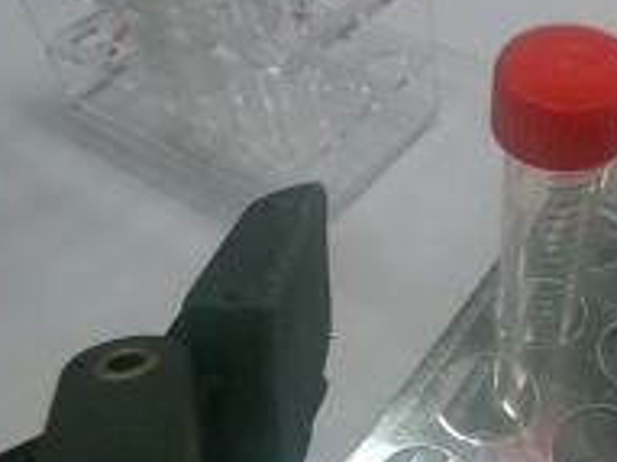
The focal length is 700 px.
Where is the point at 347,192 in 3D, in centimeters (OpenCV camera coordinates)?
(1.6, -1.5, 27.4)

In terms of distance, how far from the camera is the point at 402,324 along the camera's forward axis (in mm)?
234

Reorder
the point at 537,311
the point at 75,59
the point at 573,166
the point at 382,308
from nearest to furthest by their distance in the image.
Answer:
the point at 573,166, the point at 537,311, the point at 382,308, the point at 75,59

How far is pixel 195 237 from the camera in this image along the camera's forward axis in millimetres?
280

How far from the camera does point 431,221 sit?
0.264 metres

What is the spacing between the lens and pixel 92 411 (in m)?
0.070

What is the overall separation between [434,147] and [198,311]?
0.227 meters

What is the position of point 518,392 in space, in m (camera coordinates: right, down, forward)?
(0.040, 0.031, 0.129)

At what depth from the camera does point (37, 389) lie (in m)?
0.243

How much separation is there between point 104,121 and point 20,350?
12.4 centimetres

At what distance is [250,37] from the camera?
0.239 m

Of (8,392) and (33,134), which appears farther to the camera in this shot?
(33,134)

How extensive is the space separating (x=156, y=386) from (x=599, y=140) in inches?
2.52

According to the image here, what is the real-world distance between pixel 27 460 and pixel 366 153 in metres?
0.223

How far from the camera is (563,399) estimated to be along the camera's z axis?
12.6 cm

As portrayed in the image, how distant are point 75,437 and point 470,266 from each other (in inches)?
7.70

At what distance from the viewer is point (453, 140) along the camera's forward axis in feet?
0.964

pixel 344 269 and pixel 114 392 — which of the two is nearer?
pixel 114 392

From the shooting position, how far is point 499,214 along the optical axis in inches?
10.29

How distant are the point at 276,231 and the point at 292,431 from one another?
0.026 meters

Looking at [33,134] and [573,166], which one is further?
[33,134]

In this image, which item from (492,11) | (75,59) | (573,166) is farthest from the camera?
(492,11)

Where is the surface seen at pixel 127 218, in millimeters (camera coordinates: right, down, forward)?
(-69, -5, 293)
